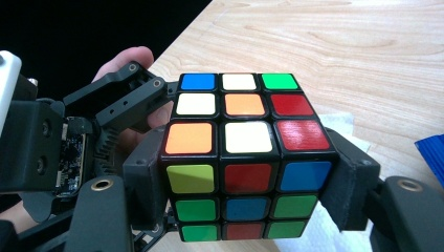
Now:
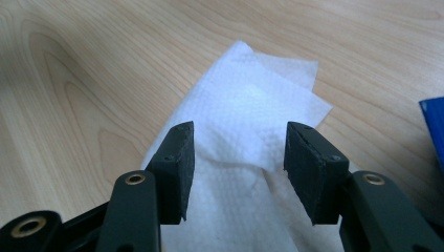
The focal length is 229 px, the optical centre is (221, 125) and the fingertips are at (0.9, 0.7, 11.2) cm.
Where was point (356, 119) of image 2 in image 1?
[391, 149]
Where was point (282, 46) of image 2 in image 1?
[323, 105]
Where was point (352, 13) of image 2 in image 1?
[371, 63]
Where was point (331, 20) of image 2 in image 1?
[355, 74]
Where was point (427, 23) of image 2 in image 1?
[437, 57]
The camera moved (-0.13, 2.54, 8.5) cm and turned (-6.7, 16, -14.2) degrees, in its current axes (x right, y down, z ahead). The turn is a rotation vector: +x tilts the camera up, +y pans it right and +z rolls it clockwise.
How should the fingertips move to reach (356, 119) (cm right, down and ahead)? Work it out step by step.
Match in image 1: (391, 149)
Lens distortion: small
With the camera's turn undone = (391, 149) rotated by (6.7, -16, 14.2) degrees = (300, 148)
Disparity in x = 300 - 356 = -56 px
Pixels from centre = 300 - 221 = 79 px
Depth = (focal length × move right - pixels from centre × move ahead) / disparity = (229 × (-0.13) - 79 × 8.5) / (-56) = (-29.77 - 671.5) / (-56) = -701.27 / (-56) = 12.5 cm
Right of the camera = (x - centre x) × depth / focal length = (356 - 221) × 12.5 / 229 = 7.4 cm
Down from the camera = (y - centre y) × depth / focal length = (119 - 125) × 12.5 / 229 = -0.3 cm
Offset = (right, down, depth) - fingertips = (7.4, -0.3, 12.5) - (0.9, 0.7, 11.2) = (6.5, -1.0, 1.3) cm
Would closing now pinch that exact spot? no
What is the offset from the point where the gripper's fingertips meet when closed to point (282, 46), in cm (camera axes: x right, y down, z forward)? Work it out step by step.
Match in image 1: (323, 105)
Lens distortion: small
With the camera's turn undone = (323, 105) rotated by (6.7, -16, 14.2) degrees = (259, 97)
Disparity in y = 97 - 46 = 51 px
Pixels from centre = 97 - 125 = -28 px
Depth = (focal length × move down - pixels from centre × move ahead) / disparity = (229 × 2.54 - (-28) × 8.5) / 51 = (581.66 - (-238)) / 51 = 819.66 / 51 = 16.1 cm
Right of the camera = (x - centre x) × depth / focal length = (282 - 221) × 16.1 / 229 = 4.3 cm
Down from the camera = (y - centre y) × depth / focal length = (46 - 125) × 16.1 / 229 = -5.6 cm
Offset = (right, down, depth) - fingertips = (4.3, -5.6, 16.1) - (0.9, 0.7, 11.2) = (3.4, -6.3, 4.9) cm
Would closing now pinch that exact spot? no
